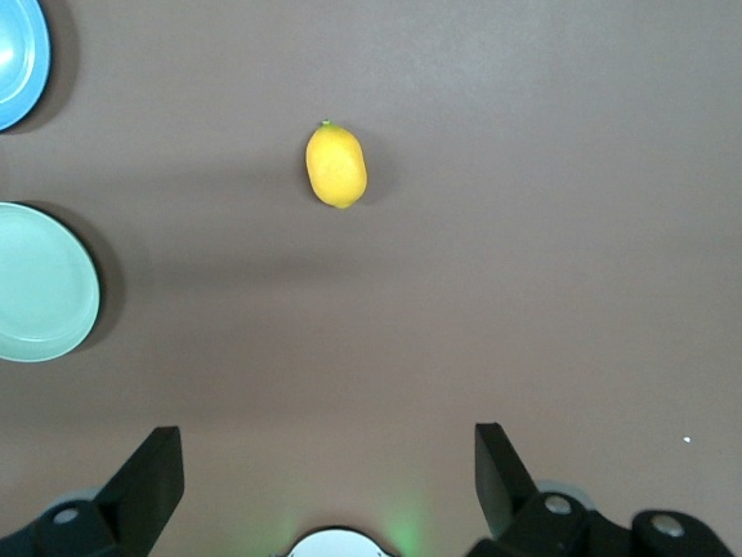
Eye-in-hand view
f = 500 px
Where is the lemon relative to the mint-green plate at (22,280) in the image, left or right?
Right.
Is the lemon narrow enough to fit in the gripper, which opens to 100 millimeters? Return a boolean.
True
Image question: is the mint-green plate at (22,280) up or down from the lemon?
Down.
